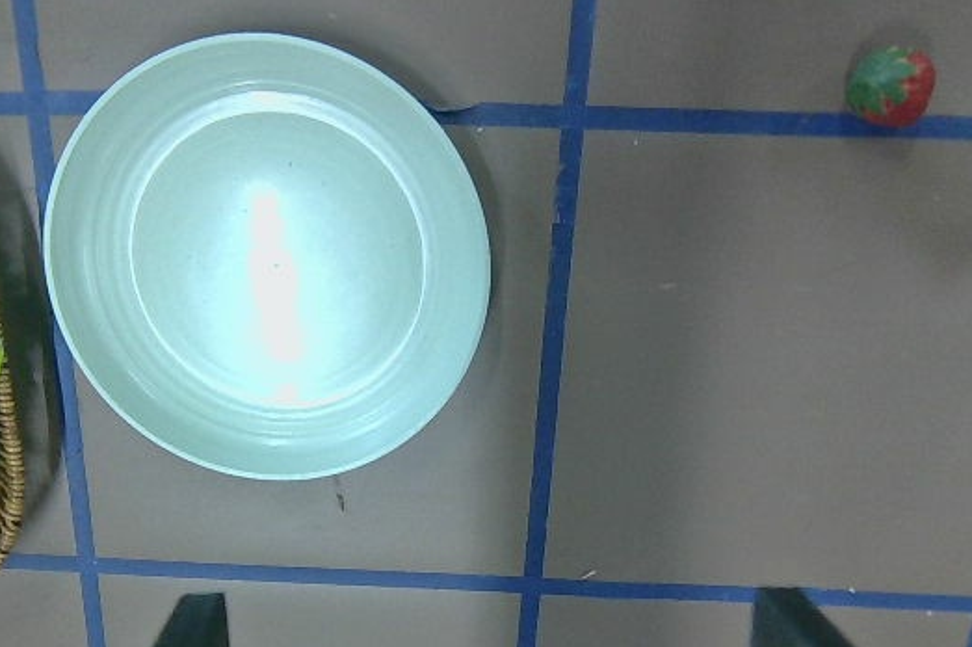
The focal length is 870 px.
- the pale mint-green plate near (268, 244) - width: 19.5 cm
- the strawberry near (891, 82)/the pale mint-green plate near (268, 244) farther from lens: the pale mint-green plate
